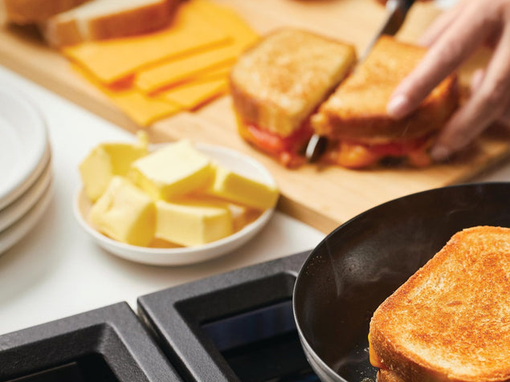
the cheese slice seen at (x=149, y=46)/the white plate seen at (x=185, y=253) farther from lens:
the cheese slice
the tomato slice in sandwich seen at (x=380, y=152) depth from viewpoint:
0.852 metres
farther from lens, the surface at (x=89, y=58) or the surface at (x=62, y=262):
the surface at (x=89, y=58)
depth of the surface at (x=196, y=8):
1.020 metres
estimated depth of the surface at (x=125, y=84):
0.925 metres
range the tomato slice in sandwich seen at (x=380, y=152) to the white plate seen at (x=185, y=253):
0.171 metres
